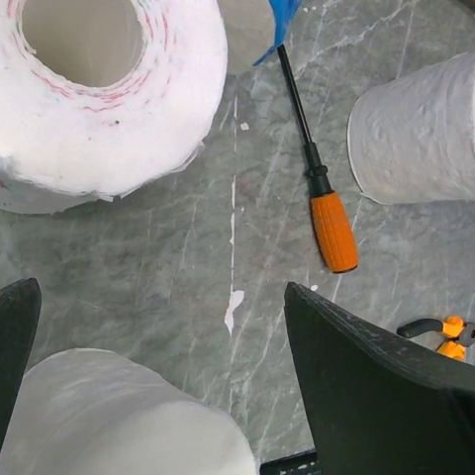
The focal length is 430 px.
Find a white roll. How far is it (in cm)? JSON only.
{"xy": [442, 145], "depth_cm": 30.2}
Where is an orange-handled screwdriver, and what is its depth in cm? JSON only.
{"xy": [332, 228], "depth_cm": 33.3}
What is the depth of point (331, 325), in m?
0.105
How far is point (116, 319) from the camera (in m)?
0.266
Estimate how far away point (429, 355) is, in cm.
8.6
